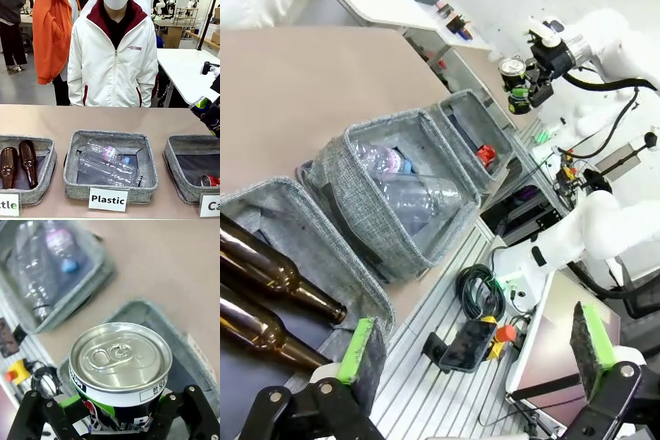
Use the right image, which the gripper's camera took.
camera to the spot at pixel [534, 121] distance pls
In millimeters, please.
Looks like 2286 mm.

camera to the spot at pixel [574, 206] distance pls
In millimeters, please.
Looks like 2094 mm.

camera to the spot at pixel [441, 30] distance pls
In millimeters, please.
Looks like 1756 mm.

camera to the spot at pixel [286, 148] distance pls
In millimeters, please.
Looks like 483 mm.

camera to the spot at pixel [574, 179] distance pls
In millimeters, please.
Looks like 2179 mm.

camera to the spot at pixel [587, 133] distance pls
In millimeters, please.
Looks like 1932 mm.

